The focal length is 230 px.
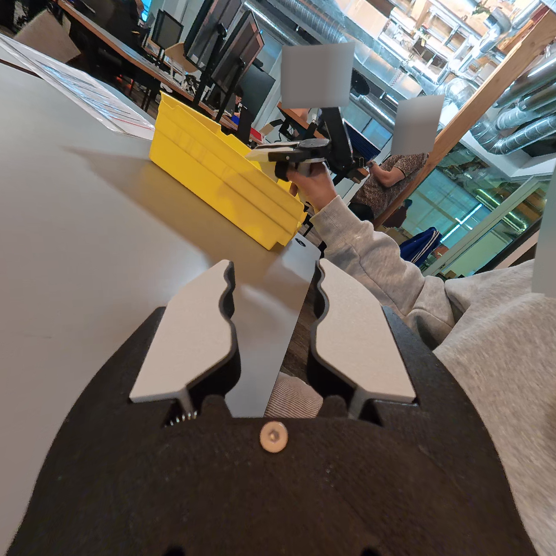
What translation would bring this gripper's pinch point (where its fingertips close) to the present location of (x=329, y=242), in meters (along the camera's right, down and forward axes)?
(0.096, -0.055, 0.281)

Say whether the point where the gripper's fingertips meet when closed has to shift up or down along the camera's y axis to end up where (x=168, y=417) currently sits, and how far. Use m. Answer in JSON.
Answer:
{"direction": "down", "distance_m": 0.044}

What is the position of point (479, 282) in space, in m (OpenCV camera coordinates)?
(0.287, 0.007, 0.332)

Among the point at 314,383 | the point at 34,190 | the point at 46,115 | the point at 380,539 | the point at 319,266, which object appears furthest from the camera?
the point at 46,115

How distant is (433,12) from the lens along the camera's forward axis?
9.538 ft

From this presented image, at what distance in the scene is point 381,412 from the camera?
0.058 m

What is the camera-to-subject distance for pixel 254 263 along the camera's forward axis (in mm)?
354

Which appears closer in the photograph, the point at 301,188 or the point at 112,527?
the point at 112,527

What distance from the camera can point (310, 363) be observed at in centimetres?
7.6

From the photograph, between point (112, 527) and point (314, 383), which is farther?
point (314, 383)

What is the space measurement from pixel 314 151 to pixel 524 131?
385.0 centimetres

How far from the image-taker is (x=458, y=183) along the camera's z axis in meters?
4.998

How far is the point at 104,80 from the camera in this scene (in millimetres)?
2277

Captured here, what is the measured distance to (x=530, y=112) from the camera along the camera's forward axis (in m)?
2.364

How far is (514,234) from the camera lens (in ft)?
12.946

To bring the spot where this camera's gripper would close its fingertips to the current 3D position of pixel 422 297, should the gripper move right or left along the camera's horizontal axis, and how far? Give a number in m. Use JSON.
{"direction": "right", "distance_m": 0.242}

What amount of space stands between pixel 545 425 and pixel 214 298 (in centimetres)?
25.9

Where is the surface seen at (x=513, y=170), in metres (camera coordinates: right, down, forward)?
(3.329, -1.514, 3.301)

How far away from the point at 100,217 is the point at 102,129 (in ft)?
0.915

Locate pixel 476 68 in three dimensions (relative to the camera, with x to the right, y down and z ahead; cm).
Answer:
(244.9, -258.1, 287.4)

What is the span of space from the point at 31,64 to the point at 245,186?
17.51 inches

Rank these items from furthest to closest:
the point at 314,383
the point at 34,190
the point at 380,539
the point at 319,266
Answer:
the point at 34,190
the point at 319,266
the point at 314,383
the point at 380,539

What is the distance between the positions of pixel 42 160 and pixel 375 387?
35.3 cm

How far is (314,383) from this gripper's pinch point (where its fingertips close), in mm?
81

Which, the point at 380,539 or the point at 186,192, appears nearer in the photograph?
the point at 380,539

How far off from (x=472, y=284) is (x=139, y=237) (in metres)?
0.440

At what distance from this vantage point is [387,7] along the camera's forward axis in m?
3.308
